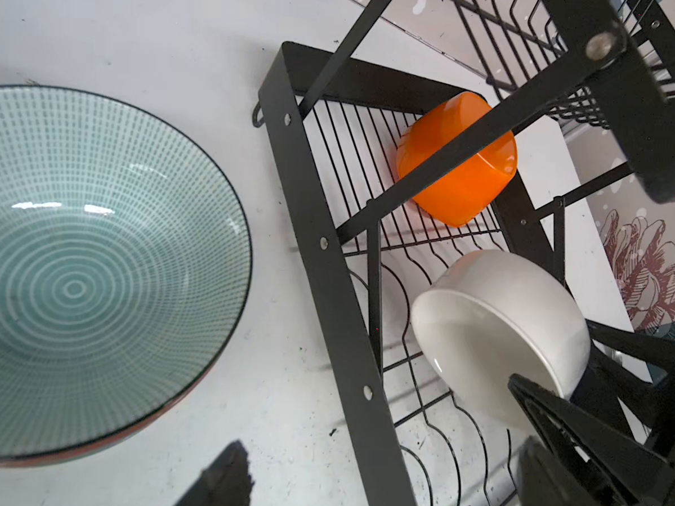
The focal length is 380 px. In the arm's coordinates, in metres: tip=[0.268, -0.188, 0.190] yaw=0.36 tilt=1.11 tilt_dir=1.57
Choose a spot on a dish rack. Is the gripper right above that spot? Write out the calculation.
Dish rack: pixel (584, 56)
Going straight down, the gripper lands at: (195, 470)
Offset right in the picture ≈ 0.048 m
Offset up in the picture ≈ 0.117 m
Picture right, in the arm's axes = (cos(yaw), sin(yaw)) = (cos(0.36), sin(0.36)) = (0.936, 0.352)
Picture up, in the arm's axes = (-sin(yaw), cos(yaw)) = (-0.352, 0.936)
Move = offset right × picture right + offset up × picture up = 0.048 × (0.936, 0.352) + 0.117 × (-0.352, 0.936) = (0.004, 0.126) m
Goal = tip + move = (0.268, -0.188) + (0.004, 0.126) = (0.272, -0.062) m
Length of the move = √(0.004² + 0.126²) = 0.126 m
Lined up (within 0.02 m)? 0.126 ≥ 0.02, so no
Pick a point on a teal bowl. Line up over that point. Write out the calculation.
Teal bowl: pixel (47, 243)
Going straight down, the gripper lands at: (195, 470)
Offset right in the picture ≈ -0.092 m
Offset up in the picture ≈ 0.072 m
Picture right, in the arm's axes = (cos(yaw), sin(yaw)) = (cos(0.36), sin(0.36)) = (0.936, 0.352)
Picture up, in the arm's axes = (-sin(yaw), cos(yaw)) = (-0.352, 0.936)
Move = offset right × picture right + offset up × picture up = -0.092 × (0.936, 0.352) + 0.072 × (-0.352, 0.936) = (-0.111, 0.035) m
Goal = tip + move = (0.268, -0.188) + (-0.111, 0.035) = (0.157, -0.153) m
Length of the move = √((-0.111)² + 0.035²) = 0.116 m
Lined up already (within 0.02 m)? 0.116 ≥ 0.02, so no
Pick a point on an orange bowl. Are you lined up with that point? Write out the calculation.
Orange bowl: pixel (464, 192)
Going straight down, the gripper lands at: (195, 470)
Offset right in the picture ≈ 0.181 m
Offset up in the picture ≈ 0.220 m
Picture right, in the arm's axes = (cos(yaw), sin(yaw)) = (cos(0.36), sin(0.36)) = (0.936, 0.352)
Picture up, in the arm's axes = (-sin(yaw), cos(yaw)) = (-0.352, 0.936)
Move = offset right × picture right + offset up × picture up = 0.181 × (0.936, 0.352) + 0.220 × (-0.352, 0.936) = (0.092, 0.270) m
Goal = tip + move = (0.268, -0.188) + (0.092, 0.270) = (0.360, 0.082) m
Length of the move = √(0.092² + 0.270²) = 0.285 m
Lined up (within 0.02 m)? 0.285 ≥ 0.02, so no
